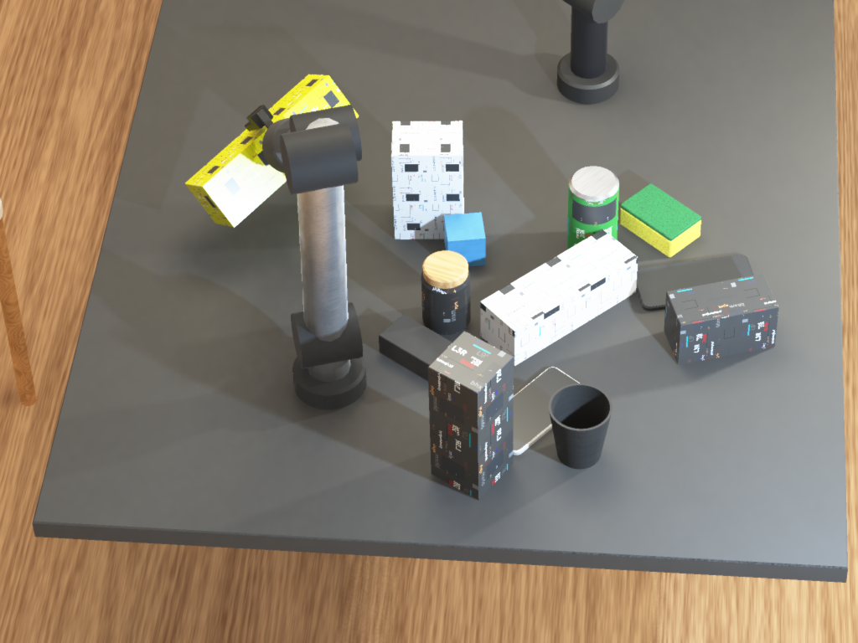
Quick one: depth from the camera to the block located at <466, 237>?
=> The block located at <466, 237> sits about 3.51 m away.
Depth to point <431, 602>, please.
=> 4.16 m, roughly.
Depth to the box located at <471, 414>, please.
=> 3.15 m from the camera.
